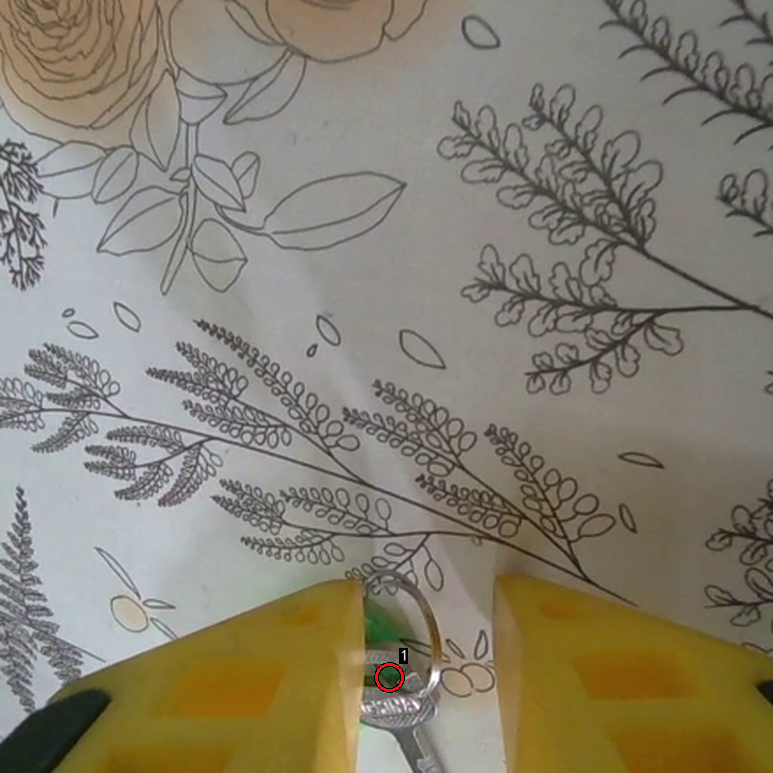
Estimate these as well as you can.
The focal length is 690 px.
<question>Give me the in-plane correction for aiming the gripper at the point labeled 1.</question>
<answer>Left by 0.6 cm and down by 1.8 cm</answer>
